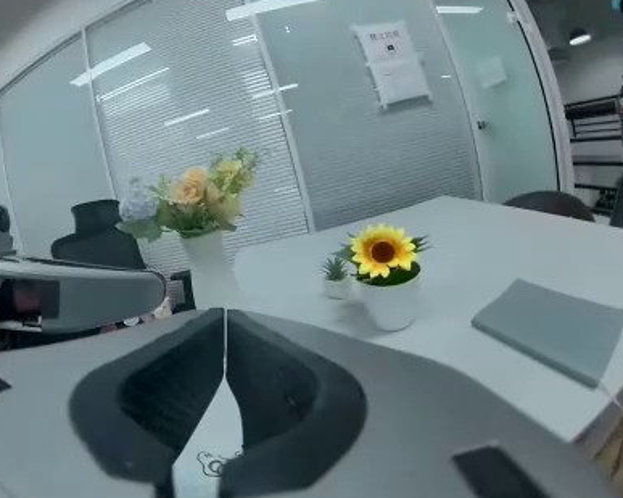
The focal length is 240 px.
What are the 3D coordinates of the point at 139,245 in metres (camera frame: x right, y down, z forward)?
(-0.976, 0.028, 1.192)

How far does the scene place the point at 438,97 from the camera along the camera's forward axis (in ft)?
4.060

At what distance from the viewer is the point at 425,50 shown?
1141 mm

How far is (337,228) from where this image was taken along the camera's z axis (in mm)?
1077

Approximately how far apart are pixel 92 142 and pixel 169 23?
0.857 m

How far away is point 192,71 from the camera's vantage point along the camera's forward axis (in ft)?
3.064

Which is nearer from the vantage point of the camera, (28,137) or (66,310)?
(66,310)

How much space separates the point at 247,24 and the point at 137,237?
1.308 metres

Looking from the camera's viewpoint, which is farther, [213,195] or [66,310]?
[213,195]

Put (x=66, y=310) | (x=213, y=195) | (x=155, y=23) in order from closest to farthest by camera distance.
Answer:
1. (x=66, y=310)
2. (x=213, y=195)
3. (x=155, y=23)

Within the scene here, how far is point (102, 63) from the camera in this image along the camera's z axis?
0.775 metres

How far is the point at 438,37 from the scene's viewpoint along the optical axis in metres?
1.131

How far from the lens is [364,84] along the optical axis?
1.140 meters

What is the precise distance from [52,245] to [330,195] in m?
1.343

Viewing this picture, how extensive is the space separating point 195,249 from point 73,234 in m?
0.923

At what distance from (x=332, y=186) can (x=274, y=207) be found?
12.65 inches

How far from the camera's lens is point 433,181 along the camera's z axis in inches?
54.03

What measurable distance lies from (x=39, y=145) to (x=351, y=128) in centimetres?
198.3

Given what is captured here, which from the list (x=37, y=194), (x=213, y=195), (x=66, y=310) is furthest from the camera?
(x=37, y=194)

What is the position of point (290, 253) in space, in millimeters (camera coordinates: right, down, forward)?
(-74, 18, 900)

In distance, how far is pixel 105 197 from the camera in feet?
3.445

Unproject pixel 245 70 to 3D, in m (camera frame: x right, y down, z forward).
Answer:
(-0.290, -0.904, 0.994)

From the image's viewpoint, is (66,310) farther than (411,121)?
No
